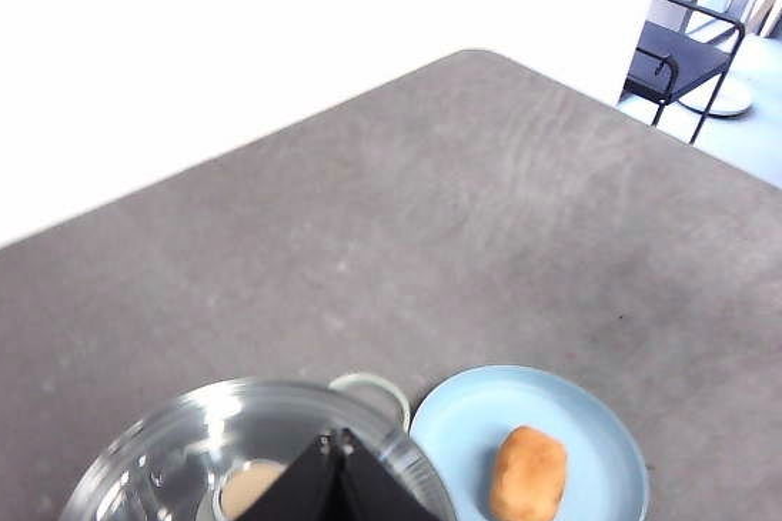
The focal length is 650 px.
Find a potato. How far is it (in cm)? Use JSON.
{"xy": [530, 468], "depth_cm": 51.5}
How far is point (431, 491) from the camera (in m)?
0.416
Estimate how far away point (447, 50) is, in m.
1.123
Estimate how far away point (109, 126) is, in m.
0.778
